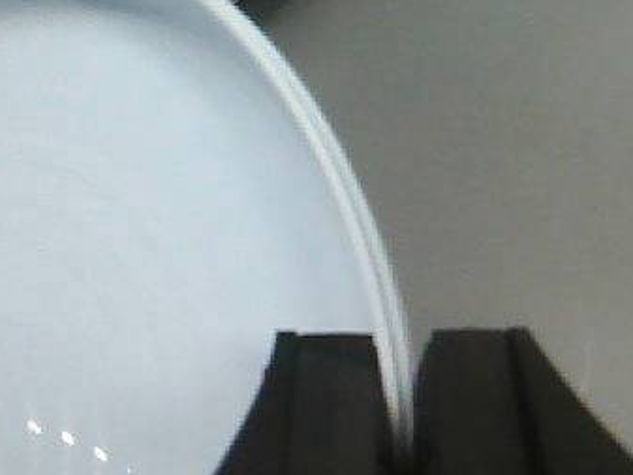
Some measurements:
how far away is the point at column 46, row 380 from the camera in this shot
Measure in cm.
16

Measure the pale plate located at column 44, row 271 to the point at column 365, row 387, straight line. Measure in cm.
8

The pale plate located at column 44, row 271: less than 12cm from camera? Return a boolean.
false

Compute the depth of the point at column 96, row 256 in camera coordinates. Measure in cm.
16

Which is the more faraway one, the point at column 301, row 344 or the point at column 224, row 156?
point at column 224, row 156

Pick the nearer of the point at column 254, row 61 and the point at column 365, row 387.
point at column 365, row 387

